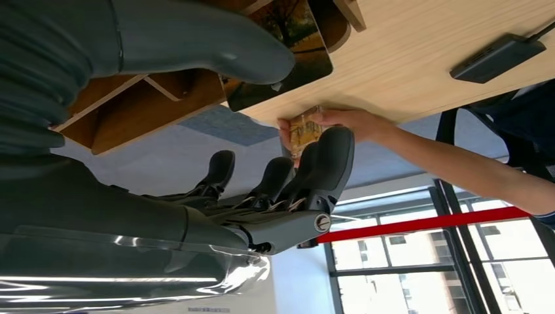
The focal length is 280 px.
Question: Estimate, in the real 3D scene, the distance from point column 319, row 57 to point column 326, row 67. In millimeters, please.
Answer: 4 mm.

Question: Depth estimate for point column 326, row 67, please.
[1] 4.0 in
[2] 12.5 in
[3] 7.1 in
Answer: [1]

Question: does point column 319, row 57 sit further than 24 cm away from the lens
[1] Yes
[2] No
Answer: [2]

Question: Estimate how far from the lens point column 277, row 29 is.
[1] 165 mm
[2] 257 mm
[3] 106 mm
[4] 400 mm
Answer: [3]

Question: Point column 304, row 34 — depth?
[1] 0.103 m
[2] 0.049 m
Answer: [1]

